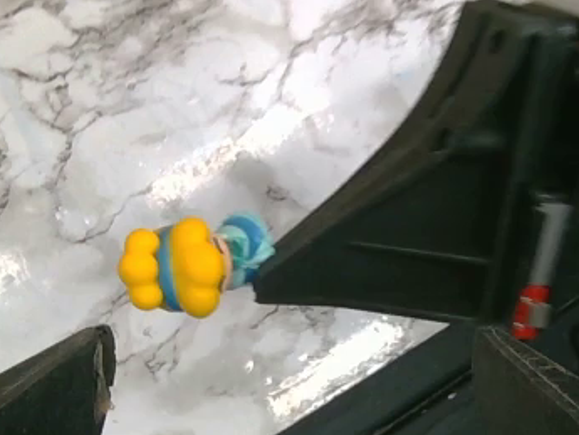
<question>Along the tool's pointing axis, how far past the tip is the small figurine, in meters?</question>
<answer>0.037 m</answer>
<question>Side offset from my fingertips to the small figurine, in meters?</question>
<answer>0.033 m to the left</answer>
